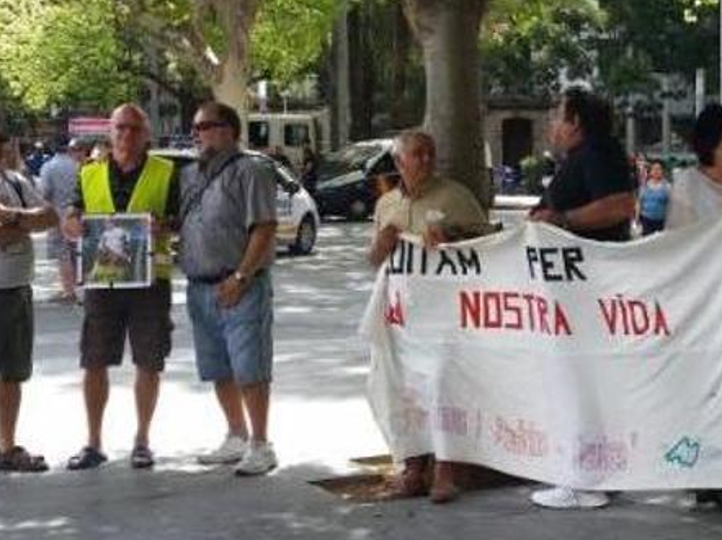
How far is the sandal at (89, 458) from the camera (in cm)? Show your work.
Endpoints: (66, 464), (106, 456)
Actual size: about 21.0 cm
Size in the image = sqrt((106 - 66)^2 + (464 - 456)^2) = 41 px
Focal length: about 1670 px
Distance = focal length * actual size / size in the image = 1670 * 21.0 / 41 = 855.4 cm
